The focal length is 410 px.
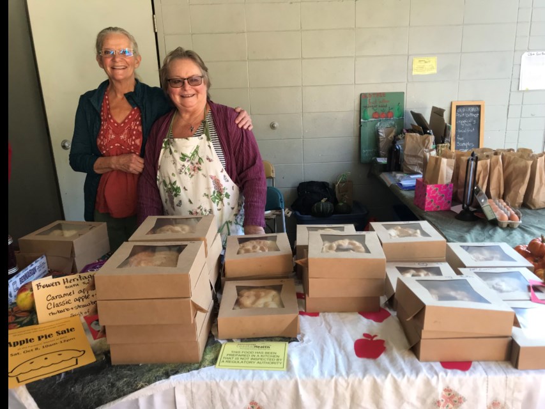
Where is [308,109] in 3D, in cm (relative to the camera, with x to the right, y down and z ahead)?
(30, -78, 334)

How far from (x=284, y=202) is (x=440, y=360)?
2.56 m

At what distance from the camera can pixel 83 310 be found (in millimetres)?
1332

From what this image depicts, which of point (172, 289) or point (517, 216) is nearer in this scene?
point (172, 289)

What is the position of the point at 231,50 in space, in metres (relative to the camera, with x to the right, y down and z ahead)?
(-0.32, -1.20, 3.19)

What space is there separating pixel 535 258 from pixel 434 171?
35.3 inches

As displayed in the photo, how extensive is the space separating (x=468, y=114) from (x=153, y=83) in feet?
8.45

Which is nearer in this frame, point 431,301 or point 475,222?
point 431,301

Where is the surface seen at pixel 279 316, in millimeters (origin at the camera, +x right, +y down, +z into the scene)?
(20, 322, 1174)

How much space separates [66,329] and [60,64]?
2494mm

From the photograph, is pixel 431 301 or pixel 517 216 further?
pixel 517 216

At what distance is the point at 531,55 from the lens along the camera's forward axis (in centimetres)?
324

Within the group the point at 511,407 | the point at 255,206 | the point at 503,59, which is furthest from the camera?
the point at 503,59

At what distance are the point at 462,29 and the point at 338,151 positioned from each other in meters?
1.34

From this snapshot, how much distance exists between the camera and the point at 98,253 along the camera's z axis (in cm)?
170

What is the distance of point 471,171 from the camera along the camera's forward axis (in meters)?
2.12

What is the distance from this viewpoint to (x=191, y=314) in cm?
108

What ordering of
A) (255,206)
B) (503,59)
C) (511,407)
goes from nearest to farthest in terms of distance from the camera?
1. (511,407)
2. (255,206)
3. (503,59)

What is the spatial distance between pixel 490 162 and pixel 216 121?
1477 millimetres

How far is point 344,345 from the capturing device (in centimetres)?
115

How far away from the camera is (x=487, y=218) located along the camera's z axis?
80.5 inches

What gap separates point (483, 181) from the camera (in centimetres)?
221

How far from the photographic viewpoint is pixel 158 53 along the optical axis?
319cm
